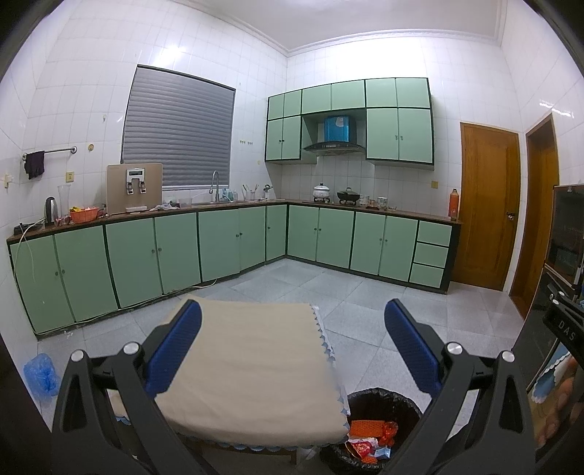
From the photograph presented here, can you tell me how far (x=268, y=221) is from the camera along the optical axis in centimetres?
272.8

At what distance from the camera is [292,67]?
10.292ft

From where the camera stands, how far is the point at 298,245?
3.004 meters

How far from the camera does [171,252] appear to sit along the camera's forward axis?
1740 mm

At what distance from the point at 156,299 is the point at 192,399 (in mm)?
1601

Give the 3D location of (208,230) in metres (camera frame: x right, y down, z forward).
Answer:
(-0.807, -0.088, 2.041)

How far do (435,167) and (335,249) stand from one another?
1.670 m

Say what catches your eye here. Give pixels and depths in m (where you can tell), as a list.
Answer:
- grey blind (179, 125): 2.034 m
- cream cloth (252, 365): 0.537 m
- range hood (333, 147): 2.576 m
- black-lined trash bin (384, 397): 0.608 m
- orange basket (84, 214)
- water dispenser (134, 188)

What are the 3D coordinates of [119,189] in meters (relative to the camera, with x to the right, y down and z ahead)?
(-1.447, -0.417, 1.422)

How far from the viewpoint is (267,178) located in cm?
335.2

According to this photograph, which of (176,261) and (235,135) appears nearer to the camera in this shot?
(176,261)

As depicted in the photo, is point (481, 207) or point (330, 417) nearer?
point (330, 417)

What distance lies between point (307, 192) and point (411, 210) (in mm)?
1561

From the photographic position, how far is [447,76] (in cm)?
184.5

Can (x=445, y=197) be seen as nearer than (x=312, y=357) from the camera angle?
No

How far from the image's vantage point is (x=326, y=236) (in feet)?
9.001

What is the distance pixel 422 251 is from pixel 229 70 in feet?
10.922

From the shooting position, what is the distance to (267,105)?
3.057 m
